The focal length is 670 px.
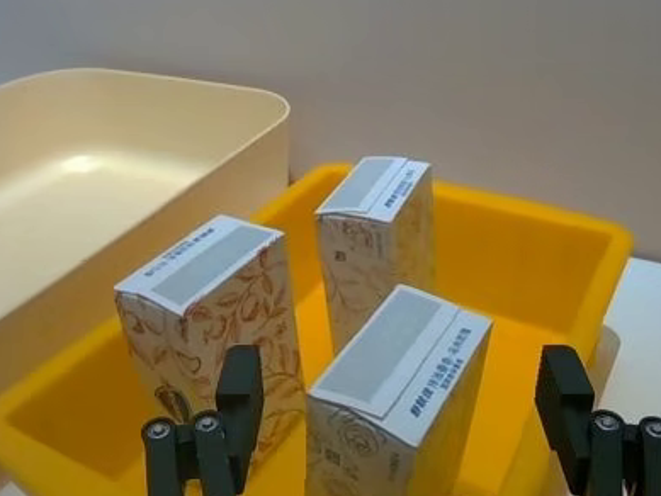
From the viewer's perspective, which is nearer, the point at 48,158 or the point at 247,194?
the point at 247,194

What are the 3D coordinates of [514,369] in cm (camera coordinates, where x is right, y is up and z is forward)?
(9.4, -6.2, 33.8)

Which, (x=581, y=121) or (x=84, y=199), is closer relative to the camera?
(x=581, y=121)

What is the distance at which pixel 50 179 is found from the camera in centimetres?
55.4

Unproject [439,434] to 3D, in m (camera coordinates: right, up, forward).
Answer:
(0.032, -0.054, 0.195)

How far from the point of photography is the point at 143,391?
268 mm

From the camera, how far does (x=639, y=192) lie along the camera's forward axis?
0.407m

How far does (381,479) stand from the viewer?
18.9cm

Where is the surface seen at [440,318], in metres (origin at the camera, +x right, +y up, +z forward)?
(0.036, -0.023, 0.215)

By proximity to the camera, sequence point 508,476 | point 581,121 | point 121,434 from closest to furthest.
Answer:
1. point 508,476
2. point 121,434
3. point 581,121

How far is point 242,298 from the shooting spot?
0.254 m

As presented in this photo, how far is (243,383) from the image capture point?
0.515ft

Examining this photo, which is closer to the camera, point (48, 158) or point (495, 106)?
point (495, 106)

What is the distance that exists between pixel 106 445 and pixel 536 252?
0.223 metres

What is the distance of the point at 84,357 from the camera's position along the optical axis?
0.260 meters

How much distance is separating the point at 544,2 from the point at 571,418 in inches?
11.68

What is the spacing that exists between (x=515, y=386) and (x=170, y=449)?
223mm

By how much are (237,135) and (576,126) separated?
0.246m

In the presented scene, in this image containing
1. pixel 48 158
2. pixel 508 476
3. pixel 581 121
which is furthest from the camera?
pixel 48 158

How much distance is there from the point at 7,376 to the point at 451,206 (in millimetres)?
226

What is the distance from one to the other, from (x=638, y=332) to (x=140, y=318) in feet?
0.890

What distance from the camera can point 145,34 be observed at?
52.9cm

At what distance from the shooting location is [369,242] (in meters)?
0.279
